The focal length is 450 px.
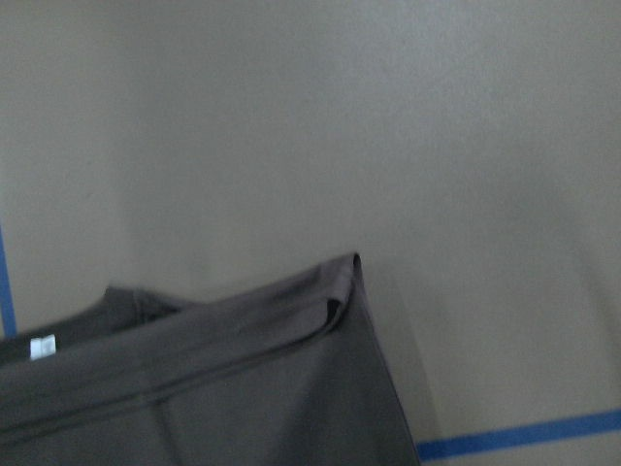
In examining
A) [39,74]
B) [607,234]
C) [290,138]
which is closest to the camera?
[607,234]

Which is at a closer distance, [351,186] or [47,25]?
[351,186]

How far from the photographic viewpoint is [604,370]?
0.216 meters

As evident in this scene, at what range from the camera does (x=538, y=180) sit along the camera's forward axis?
231 millimetres

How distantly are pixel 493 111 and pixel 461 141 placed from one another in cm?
2.3

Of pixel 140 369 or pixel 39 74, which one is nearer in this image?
pixel 140 369

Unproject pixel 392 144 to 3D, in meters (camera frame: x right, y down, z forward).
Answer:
(0.045, -0.049, 0.249)

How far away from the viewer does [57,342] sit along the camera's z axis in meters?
0.280

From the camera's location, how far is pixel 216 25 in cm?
27.9

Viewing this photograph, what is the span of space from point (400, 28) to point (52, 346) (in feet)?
0.929

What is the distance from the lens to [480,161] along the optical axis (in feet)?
0.780

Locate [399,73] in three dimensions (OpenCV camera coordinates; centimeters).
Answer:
(4.9, -8.9, 25.2)

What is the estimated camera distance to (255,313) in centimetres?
25.2

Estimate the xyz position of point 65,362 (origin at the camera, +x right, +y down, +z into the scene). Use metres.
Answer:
(-0.151, 0.080, 0.274)

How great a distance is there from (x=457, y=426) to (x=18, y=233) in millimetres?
295

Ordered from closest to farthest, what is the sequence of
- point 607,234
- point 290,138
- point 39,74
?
point 607,234 → point 290,138 → point 39,74

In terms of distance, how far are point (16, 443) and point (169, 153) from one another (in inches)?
8.08

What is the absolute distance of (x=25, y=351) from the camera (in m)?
0.284

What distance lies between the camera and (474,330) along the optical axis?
23.1 centimetres

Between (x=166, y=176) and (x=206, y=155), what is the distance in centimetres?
2.9

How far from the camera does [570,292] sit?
223 mm

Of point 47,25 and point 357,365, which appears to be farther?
point 47,25

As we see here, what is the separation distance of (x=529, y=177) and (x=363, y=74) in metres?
0.106
